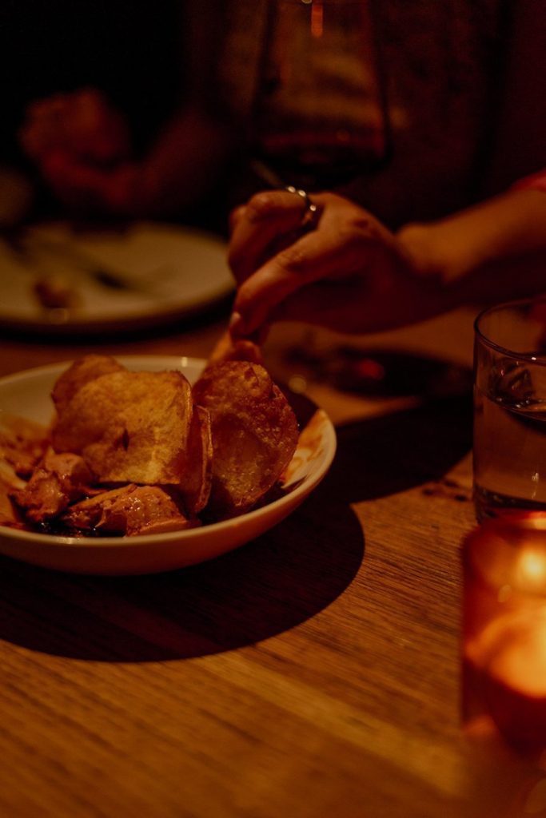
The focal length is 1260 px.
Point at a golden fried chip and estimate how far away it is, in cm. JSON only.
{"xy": [245, 433], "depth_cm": 53.3}
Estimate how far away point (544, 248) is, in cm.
71.1
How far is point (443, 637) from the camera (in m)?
0.505
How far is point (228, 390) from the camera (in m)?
0.539
